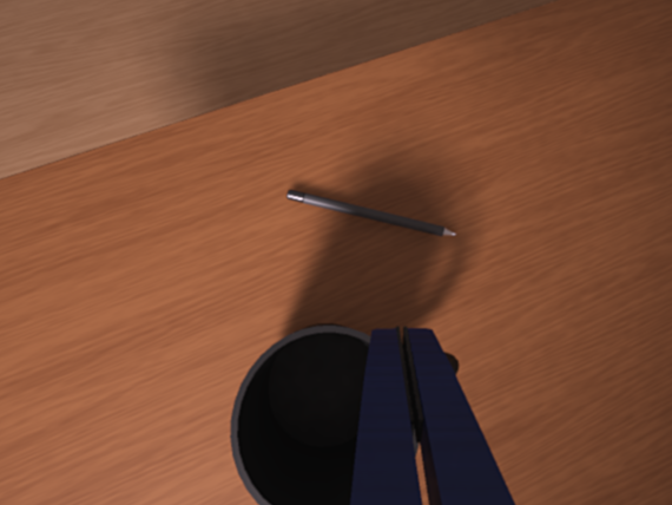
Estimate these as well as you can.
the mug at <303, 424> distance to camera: 25.1 centimeters.
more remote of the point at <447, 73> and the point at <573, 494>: The point at <447, 73>.
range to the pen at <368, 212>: 27.6 centimeters.
